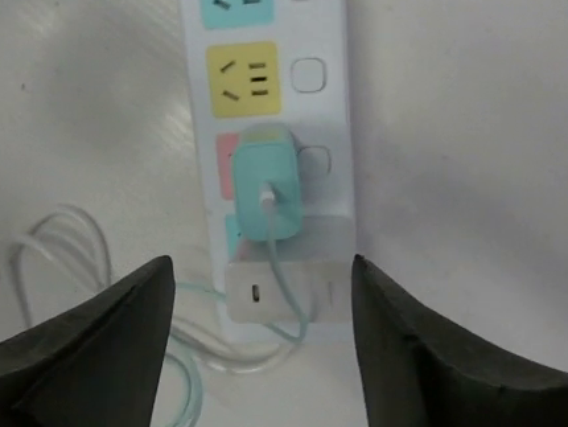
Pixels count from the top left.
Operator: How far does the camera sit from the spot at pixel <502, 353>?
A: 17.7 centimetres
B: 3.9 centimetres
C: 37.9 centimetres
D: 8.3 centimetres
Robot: D
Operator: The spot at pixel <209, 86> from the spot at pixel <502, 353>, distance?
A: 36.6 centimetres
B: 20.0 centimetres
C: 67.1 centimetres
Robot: B
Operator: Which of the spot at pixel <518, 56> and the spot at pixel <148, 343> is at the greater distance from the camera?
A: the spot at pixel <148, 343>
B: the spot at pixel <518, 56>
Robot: B
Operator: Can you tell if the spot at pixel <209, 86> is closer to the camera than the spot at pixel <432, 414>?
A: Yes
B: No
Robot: B
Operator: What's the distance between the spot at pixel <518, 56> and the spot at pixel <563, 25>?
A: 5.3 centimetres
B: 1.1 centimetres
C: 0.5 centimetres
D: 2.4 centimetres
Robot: D
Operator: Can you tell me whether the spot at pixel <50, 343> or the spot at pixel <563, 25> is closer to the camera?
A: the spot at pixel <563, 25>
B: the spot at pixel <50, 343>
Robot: B
